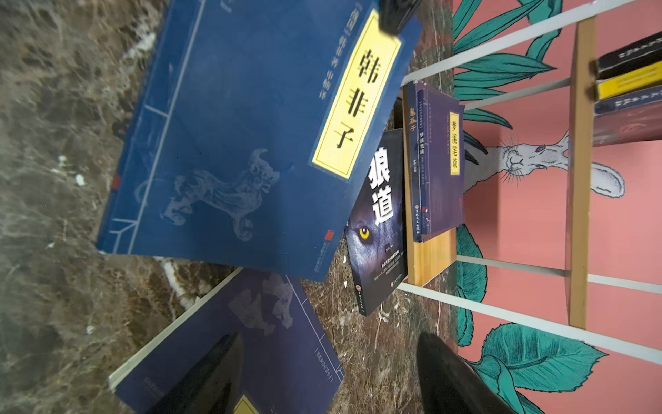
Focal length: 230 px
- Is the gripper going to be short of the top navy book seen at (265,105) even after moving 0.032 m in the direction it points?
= yes
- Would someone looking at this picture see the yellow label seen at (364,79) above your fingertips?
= yes
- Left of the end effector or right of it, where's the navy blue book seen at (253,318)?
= left
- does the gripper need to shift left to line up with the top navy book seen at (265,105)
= yes
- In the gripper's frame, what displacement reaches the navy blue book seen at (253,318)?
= 0.058 m left, 0.068 m down and 0.073 m forward
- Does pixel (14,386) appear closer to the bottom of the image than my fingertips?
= yes
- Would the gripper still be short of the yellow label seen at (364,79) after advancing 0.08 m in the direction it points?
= yes
